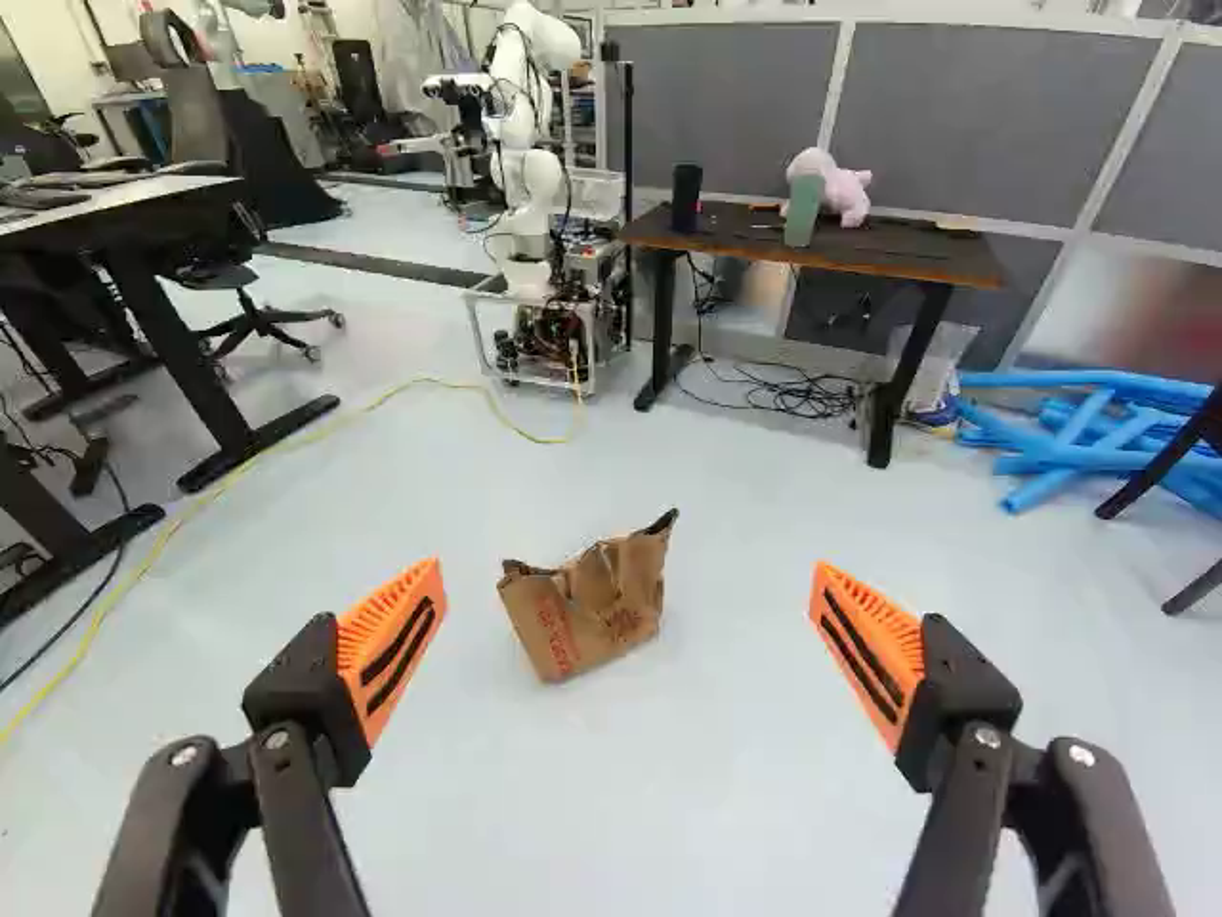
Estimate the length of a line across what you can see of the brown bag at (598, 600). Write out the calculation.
Physical span ≈ 31.8 cm
Endpoints: (513, 626), (661, 581)
Span in the image = √((661 − 513)² + (626 − 581)²) = 155 px
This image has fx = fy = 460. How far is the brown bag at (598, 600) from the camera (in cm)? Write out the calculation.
Distance = focal length × physical span / span in the image = 460 × 31.8 / 155 = 94.4 cm
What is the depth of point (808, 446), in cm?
160.4
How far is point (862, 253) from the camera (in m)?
1.27
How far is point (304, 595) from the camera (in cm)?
112.8
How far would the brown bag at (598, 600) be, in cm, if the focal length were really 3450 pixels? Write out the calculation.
Distance = focal length × physical span / span in the image = 3450 × 31.8 / 155 = 707.8 cm
